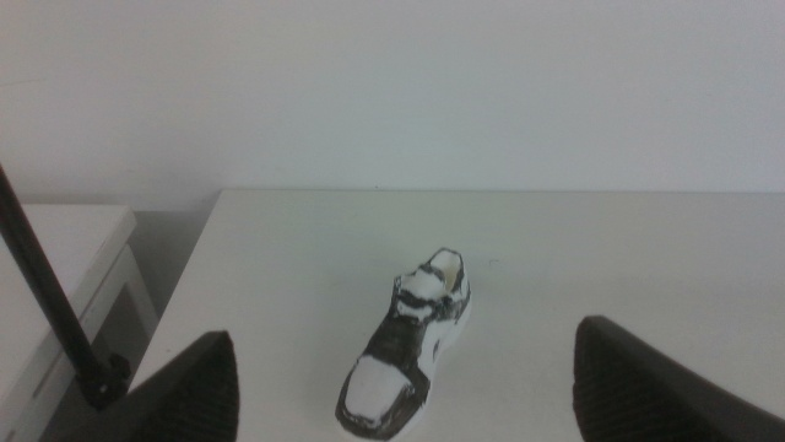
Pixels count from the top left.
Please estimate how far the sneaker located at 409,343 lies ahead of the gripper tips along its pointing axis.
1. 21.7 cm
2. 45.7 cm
1.
